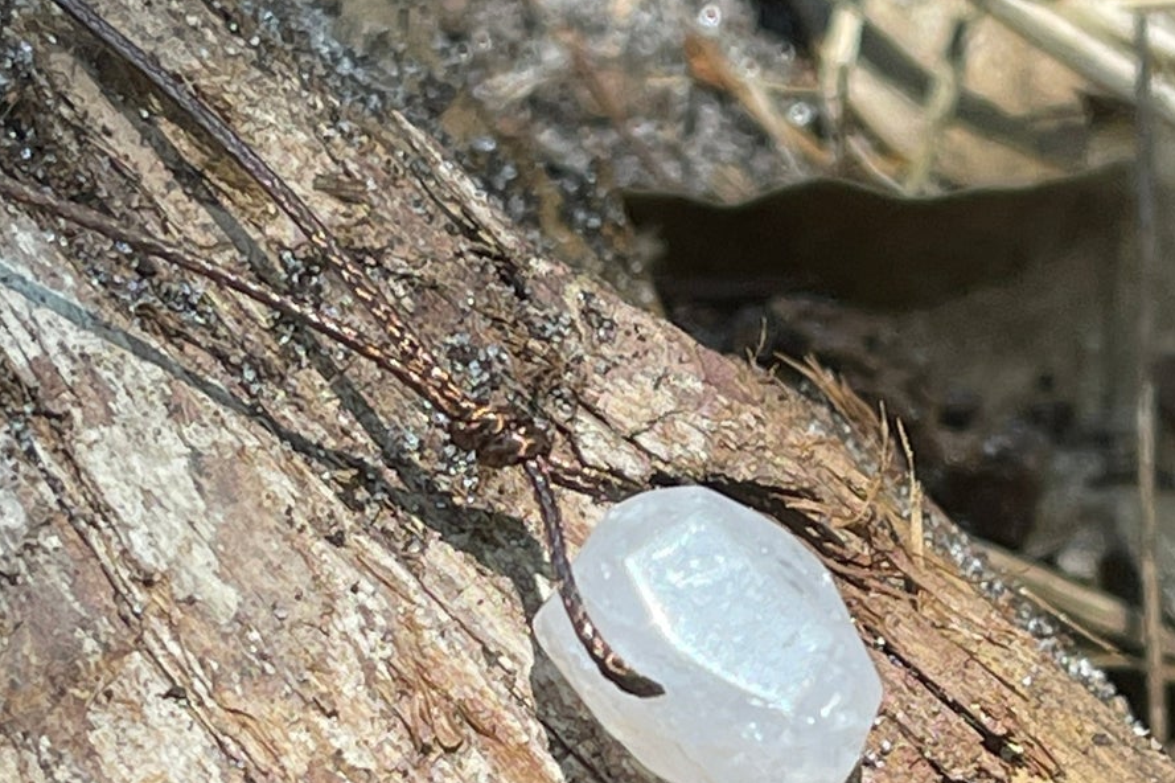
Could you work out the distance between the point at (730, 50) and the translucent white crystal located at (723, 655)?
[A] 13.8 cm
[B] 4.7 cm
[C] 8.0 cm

[C]

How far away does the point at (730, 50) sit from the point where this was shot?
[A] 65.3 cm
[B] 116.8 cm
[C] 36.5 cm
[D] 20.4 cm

[D]

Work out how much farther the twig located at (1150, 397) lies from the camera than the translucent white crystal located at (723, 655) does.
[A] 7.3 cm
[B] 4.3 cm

[B]

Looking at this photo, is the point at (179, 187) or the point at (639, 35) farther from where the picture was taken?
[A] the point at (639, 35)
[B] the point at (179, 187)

[A]

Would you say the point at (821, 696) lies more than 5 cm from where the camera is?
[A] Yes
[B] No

[A]

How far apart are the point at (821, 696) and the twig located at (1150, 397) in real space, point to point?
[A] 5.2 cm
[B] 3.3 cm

[A]

